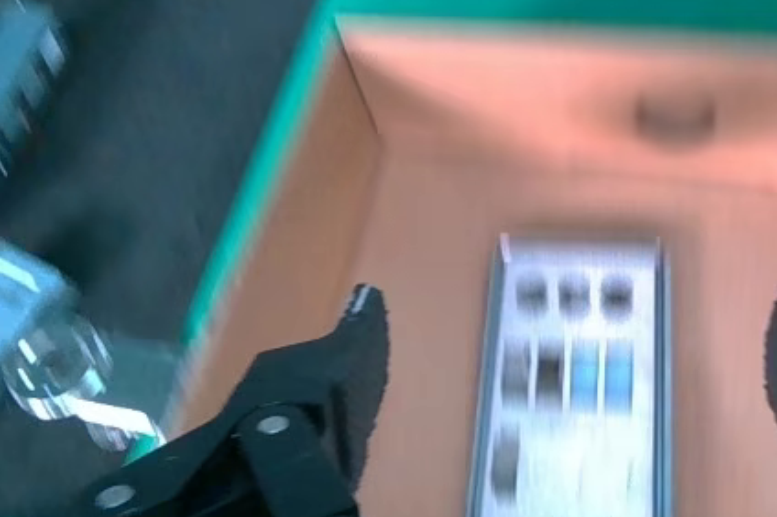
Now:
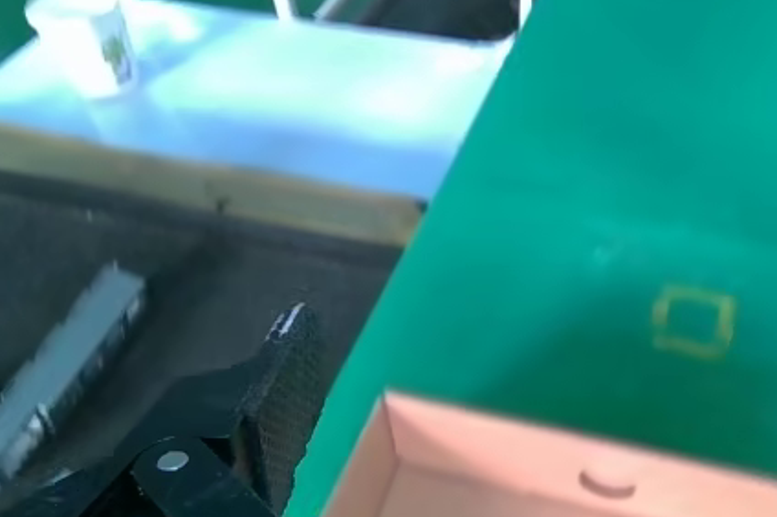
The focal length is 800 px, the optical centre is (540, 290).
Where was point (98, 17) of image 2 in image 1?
out of view
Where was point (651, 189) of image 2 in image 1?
out of view
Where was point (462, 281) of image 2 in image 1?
out of view
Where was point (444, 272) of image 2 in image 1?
out of view
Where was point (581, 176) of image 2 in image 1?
out of view
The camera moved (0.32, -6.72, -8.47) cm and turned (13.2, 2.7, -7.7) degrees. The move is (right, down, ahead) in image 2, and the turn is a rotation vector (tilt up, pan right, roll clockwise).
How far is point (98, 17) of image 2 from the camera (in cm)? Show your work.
In image 1: out of view, so can't triangulate
Depth ≈ 65.2 cm
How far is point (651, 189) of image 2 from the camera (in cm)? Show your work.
In image 1: out of view, so can't triangulate
Depth ≈ 45.4 cm
